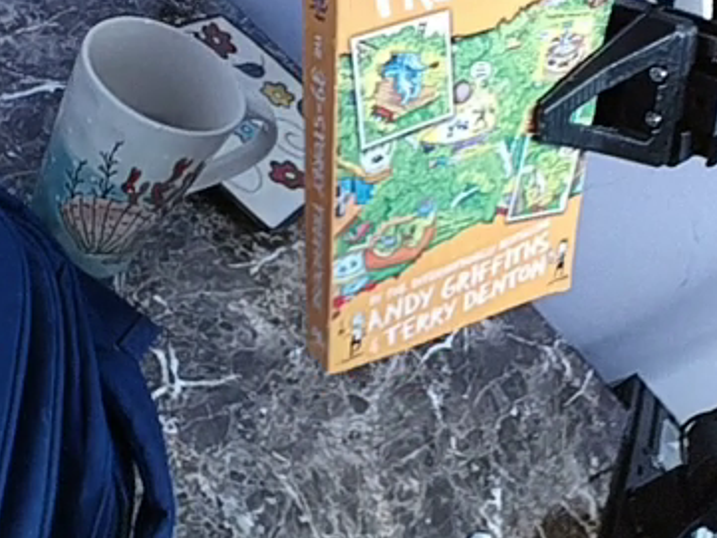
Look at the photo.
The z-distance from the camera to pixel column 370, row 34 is 7.9 in.
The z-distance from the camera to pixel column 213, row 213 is 19.5 in.
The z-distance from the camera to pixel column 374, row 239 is 9.6 in.
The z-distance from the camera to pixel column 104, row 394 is 11.8 in.
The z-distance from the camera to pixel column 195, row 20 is 25.6 in.
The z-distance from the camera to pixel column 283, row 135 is 23.4 in.
